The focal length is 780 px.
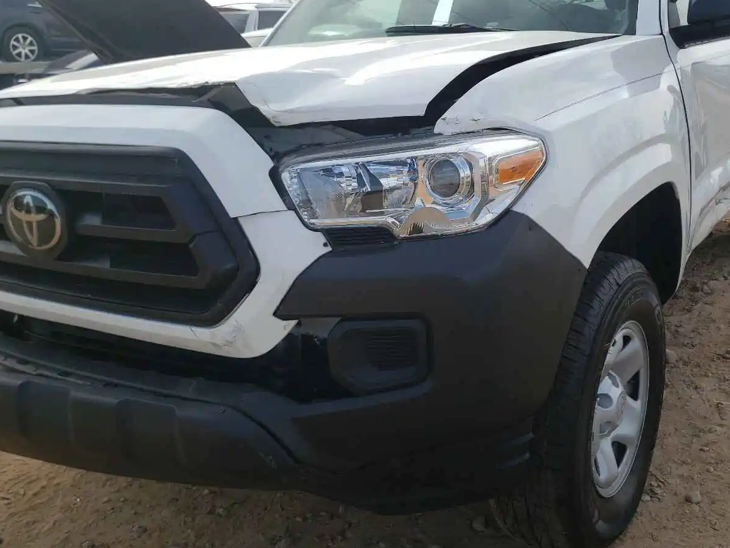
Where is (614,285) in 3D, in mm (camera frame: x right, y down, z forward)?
(627, 29, 1939)

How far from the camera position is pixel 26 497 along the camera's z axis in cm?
267

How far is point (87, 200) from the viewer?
179cm

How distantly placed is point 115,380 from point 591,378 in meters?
1.09

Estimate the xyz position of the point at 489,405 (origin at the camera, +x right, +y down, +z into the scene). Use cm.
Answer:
(26, 27, 160)

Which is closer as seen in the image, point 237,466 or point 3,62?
point 237,466

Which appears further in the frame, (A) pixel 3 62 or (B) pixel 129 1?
(A) pixel 3 62

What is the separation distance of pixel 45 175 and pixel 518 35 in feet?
4.55

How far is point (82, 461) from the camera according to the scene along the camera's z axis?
183 cm

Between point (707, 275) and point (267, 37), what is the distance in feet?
9.08

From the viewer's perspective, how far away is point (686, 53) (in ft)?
8.62

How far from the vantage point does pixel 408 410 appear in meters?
1.57

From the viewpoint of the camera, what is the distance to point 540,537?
6.50 ft

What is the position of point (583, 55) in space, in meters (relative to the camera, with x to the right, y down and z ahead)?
(0.58, -0.58, 2.04)

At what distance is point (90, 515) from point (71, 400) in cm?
101

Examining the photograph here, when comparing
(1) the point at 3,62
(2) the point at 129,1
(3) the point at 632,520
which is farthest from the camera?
(1) the point at 3,62

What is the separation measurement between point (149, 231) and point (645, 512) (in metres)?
1.70

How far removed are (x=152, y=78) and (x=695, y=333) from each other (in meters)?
2.76

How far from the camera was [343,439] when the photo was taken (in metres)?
1.59

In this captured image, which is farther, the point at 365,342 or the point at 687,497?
the point at 687,497

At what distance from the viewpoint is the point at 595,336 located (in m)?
1.84

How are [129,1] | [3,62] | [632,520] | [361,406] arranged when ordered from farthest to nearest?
[3,62], [129,1], [632,520], [361,406]

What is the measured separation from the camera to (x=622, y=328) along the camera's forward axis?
206 centimetres
